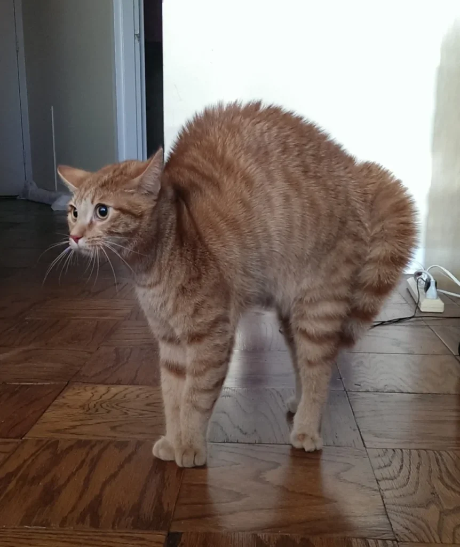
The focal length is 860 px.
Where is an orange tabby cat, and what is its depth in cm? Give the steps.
Position in the image: (247, 252)
Edges: (140, 299), (403, 187)
Apparent size = √((403 − 140)² + (299 − 187)²) = 286 px
True size ≈ 31.0 cm
Distance from the camera = focal length × true size ÷ apparent size = 860 × 31.0 ÷ 286 = 93.2 cm
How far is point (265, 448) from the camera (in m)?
0.910
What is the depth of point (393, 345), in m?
1.197
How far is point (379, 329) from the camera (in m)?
1.269
